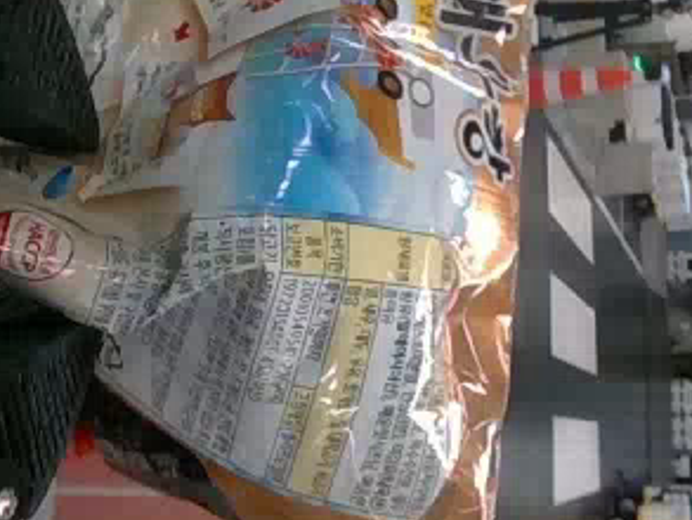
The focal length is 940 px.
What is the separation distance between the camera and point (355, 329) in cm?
14.6

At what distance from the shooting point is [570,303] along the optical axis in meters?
5.81

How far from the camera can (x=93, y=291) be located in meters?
0.15

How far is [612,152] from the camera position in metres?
6.50

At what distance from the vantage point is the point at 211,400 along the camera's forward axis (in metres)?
0.15

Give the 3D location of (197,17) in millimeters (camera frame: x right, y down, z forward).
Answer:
(-25, -40, 156)

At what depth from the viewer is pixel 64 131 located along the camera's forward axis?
0.15m

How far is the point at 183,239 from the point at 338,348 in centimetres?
3.0

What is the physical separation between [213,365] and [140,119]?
0.139ft

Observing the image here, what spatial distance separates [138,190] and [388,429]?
0.183 ft

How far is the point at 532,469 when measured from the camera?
4814mm

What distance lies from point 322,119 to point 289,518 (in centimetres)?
6.1

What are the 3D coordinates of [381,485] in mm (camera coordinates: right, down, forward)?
(6, 36, 150)

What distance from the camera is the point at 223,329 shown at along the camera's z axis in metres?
0.14

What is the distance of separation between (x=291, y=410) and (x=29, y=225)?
0.05 m

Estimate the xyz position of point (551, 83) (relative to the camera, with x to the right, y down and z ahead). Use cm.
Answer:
(85.2, -73.1, 378.7)

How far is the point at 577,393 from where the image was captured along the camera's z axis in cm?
589.6
